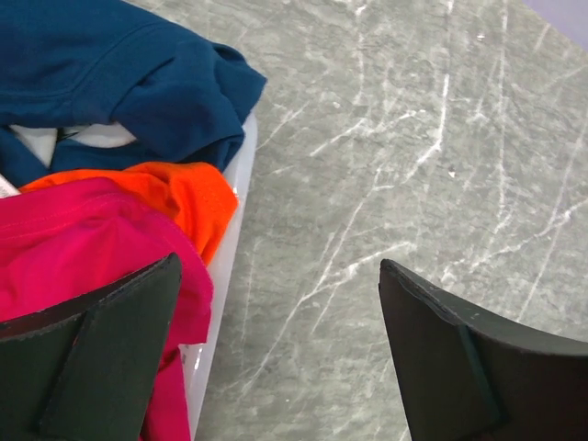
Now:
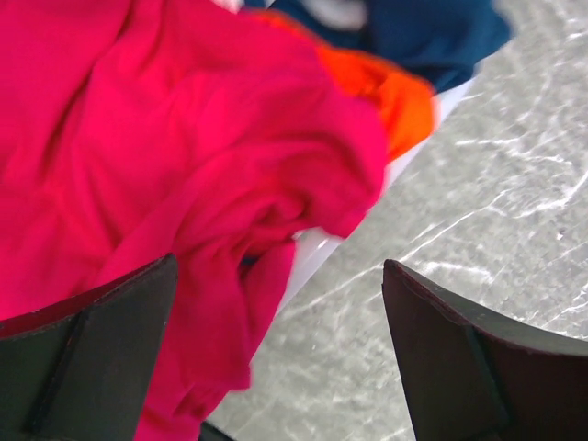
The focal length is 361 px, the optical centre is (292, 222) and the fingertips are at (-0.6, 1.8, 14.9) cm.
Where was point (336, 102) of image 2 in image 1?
[129, 234]
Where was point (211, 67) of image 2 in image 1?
[16, 254]
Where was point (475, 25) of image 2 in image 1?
[210, 103]
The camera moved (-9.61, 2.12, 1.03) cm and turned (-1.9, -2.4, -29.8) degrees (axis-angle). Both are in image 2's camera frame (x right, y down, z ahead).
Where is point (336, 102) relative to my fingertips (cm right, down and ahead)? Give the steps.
Same point in image 1: (129, 234)
Lens distortion: small
Without the rotation = (129, 234) rotated by (1.9, 2.4, 29.8) degrees = (164, 145)
Shift in x = 164 - 336 = -172 px
Pixels from centre = 164 - 292 = -128 px
Depth = (focal length · move right - pixels from centre · move ahead) / shift = (361 · (-9.61) - (-128) · 1.03) / (-172) = (-3469.21 - (-131.84)) / (-172) = -3337.37 / (-172) = 19.4 cm
Right of the camera = (x - centre x) · depth / focal length = (336 - 292) · 19.4 / 361 = 2.4 cm
Down from the camera = (y - centre y) · depth / focal length = (102 - 222) · 19.4 / 361 = -6.4 cm
From the fingertips = (right, down, depth) - fingertips = (2.4, -6.4, 19.4) - (-0.6, 1.8, 14.9) = (3.0, -8.2, 4.5) cm
Between the fingers? no
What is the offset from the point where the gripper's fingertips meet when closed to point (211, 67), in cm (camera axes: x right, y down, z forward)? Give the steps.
Same point in image 1: (16, 254)
Lens distortion: small
Without the rotation = (16, 254) rotated by (1.9, 2.4, 29.8) degrees = (60, 108)
Shift in x = 60 - 211 = -151 px
Pixels from centre = 60 - 292 = -232 px
Depth = (focal length · move right - pixels from centre · move ahead) / shift = (361 · (-9.61) - (-232) · 1.03) / (-151) = (-3469.21 - (-238.96)) / (-151) = -3230.25 / (-151) = 21.4 cm
Right of the camera = (x - centre x) · depth / focal length = (211 - 292) · 21.4 / 361 = -4.8 cm
Down from the camera = (y - centre y) · depth / focal length = (67 - 222) · 21.4 / 361 = -9.2 cm
From the fingertips = (right, down, depth) - fingertips = (-4.8, -9.2, 21.4) - (-0.6, 1.8, 14.9) = (-4.2, -11.0, 6.5) cm
Between the fingers? no
